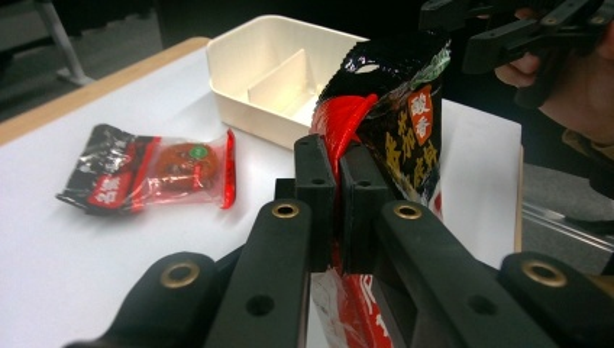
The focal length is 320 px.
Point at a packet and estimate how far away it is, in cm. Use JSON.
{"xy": [136, 170], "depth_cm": 30.5}
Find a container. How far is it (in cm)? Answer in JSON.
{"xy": [270, 94], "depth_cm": 37.3}
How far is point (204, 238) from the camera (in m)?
0.27
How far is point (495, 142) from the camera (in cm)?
40.7
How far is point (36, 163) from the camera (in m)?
0.32
